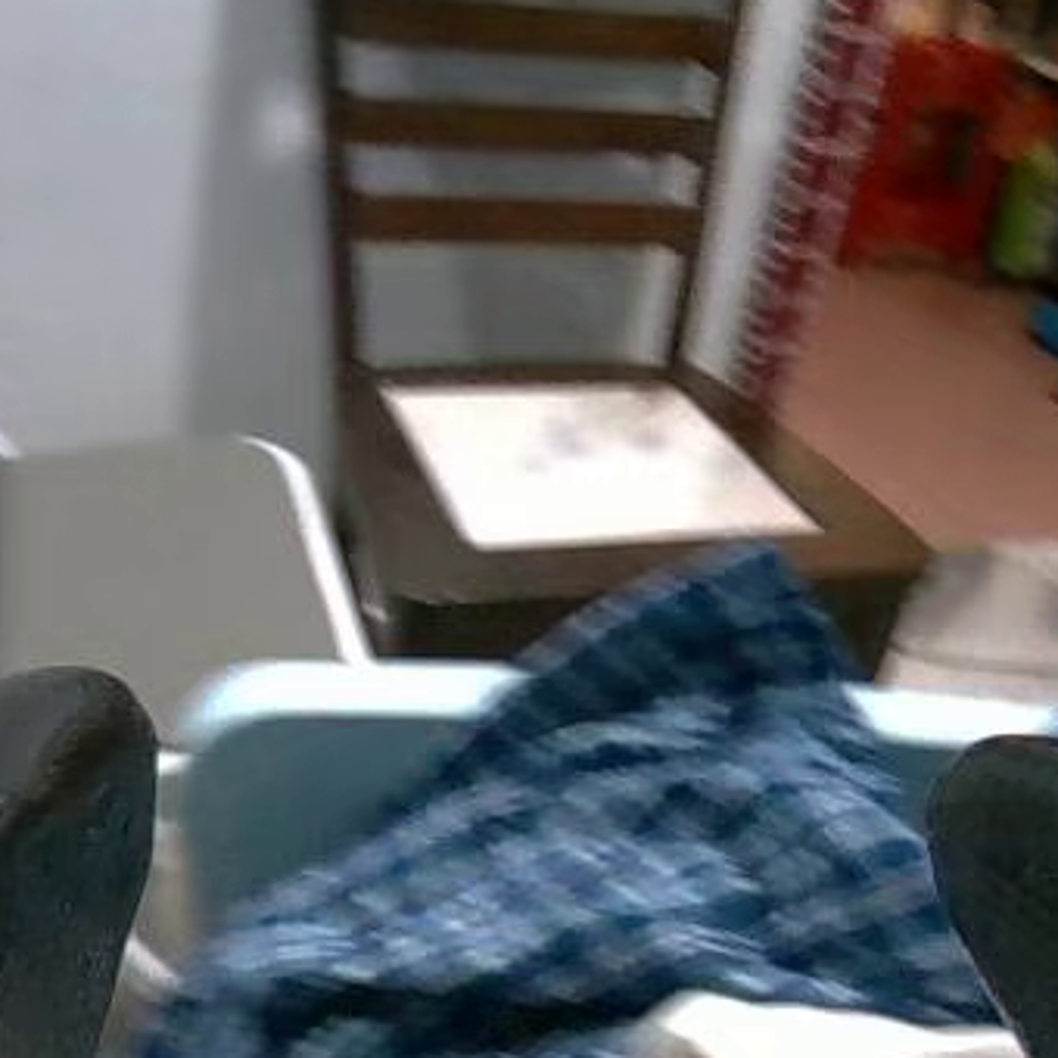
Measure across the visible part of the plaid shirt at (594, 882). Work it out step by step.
Physical size ≈ 20.6 cm
Endpoints: (142, 1049), (887, 775)
Size in the image = sqrt((887 - 142)^2 + (1049 - 775)^2) = 794 px
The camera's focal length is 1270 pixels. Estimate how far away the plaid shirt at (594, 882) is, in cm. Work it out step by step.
Depth = focal length * physical size / size in the image = 1270 * 20.6 / 794 = 32.9 cm
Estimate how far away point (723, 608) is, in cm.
36.4
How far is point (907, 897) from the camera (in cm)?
27.4
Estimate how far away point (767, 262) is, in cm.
129.6
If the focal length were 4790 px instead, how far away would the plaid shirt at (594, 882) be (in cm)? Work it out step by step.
Depth = focal length * physical size / size in the image = 4790 * 20.6 / 794 = 124.3 cm
